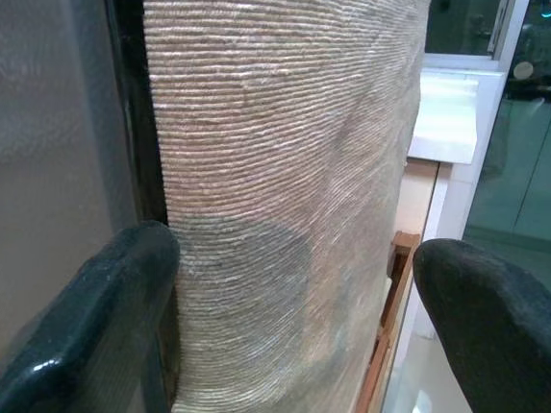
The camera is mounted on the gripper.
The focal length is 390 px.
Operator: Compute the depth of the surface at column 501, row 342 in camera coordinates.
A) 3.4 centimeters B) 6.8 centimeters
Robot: B) 6.8 centimeters
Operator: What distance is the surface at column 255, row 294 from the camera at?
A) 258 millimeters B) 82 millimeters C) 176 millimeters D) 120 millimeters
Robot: D) 120 millimeters
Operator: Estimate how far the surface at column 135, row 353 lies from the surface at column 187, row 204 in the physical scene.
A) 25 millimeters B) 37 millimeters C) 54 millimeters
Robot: B) 37 millimeters
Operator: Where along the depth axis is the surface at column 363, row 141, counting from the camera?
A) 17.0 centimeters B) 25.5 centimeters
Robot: A) 17.0 centimeters
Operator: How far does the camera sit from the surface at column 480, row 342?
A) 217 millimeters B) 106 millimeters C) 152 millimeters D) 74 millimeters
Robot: D) 74 millimeters
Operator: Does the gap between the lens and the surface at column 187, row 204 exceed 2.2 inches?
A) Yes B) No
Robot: A) Yes
